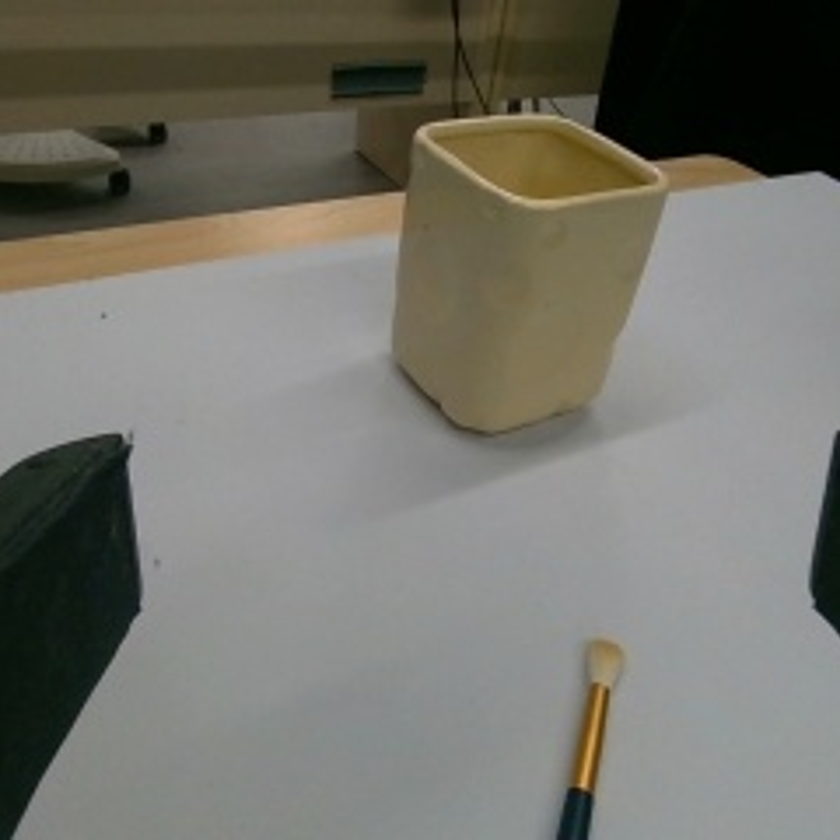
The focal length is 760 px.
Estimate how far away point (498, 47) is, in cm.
159.6
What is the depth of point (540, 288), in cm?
27.6
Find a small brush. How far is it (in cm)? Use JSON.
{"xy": [603, 656], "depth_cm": 24.6}
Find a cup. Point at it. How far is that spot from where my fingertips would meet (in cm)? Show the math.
Where the fingertips would meet: at (464, 463), depth ≈ 11.2 cm
Cup: at (484, 260), depth ≈ 27.4 cm
Forward = object depth - fingertip depth = 27.4 - 11.2 = 16.2 cm
Right of the fingertips ≈ 2.3 cm
Down from the fingertips ≈ -6.4 cm
Straight-line distance = sqrt(forward^2 + right^2 + down^2) = sqrt(16.2^2 + 2.3^2 + (-6.4)^2) = 17.6 cm
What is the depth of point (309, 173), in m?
1.971
